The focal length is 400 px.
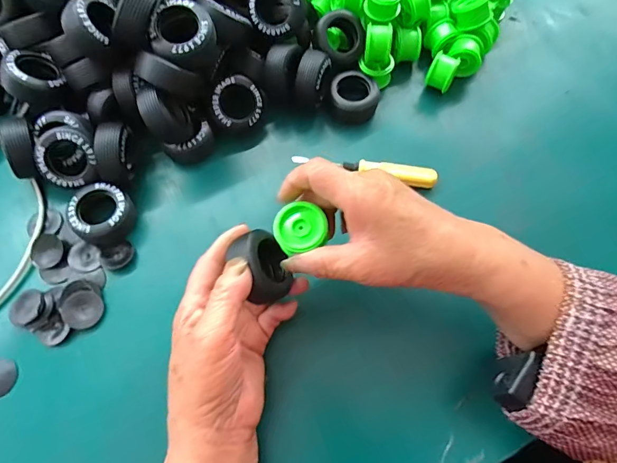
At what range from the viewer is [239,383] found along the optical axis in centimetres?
23.5

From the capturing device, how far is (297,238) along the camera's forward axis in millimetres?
260

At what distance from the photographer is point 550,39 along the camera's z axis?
1.395 feet

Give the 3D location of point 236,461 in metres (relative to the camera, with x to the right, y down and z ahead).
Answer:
(-0.041, 0.130, 0.227)

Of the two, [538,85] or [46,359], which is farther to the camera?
[538,85]

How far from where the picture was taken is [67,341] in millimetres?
306

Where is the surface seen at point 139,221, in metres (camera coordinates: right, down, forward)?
(-0.145, -0.009, 0.345)

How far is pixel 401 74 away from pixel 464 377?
0.977 ft

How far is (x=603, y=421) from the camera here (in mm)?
217

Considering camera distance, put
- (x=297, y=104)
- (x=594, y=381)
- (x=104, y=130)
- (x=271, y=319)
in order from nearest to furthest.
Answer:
1. (x=594, y=381)
2. (x=271, y=319)
3. (x=104, y=130)
4. (x=297, y=104)

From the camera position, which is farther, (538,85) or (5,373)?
(538,85)

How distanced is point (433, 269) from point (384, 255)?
0.029 metres

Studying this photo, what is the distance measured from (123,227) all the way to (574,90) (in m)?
0.436

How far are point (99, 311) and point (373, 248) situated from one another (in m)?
0.222

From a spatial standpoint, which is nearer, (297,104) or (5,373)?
(5,373)

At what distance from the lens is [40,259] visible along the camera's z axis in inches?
12.89

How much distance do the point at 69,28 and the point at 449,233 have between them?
1.011ft

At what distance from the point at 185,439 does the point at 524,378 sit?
0.630 feet

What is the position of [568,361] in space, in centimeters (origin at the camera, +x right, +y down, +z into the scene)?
(14.5, 7.3, 22.5)

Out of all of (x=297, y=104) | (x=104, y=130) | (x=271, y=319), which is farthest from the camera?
(x=297, y=104)

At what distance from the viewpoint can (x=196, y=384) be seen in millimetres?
219

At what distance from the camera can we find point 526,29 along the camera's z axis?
0.431m

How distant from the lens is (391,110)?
0.402 meters
